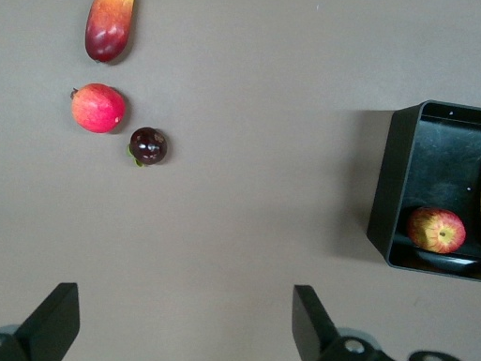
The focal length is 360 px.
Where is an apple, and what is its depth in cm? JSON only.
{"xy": [435, 228], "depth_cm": 54.9}
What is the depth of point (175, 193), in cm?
62.6
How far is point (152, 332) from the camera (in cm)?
66.0
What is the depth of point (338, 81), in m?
0.59
